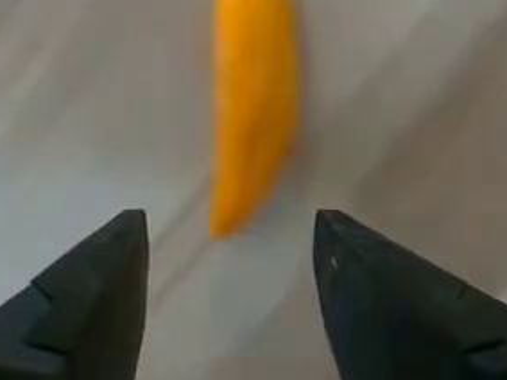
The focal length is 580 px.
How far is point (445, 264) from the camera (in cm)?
12.8
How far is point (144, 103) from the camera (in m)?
0.12
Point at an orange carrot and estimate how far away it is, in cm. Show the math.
Pixel: (255, 81)
Endpoints: (212, 64), (299, 65)
Size in the image = √((299 - 212)² + (65 - 64)²) = 87 px
Actual size ≈ 1.7 cm
Depth = focal length × actual size / size in the image = 580 × 1.7 / 87 = 11.3 cm
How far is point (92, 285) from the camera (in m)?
0.07
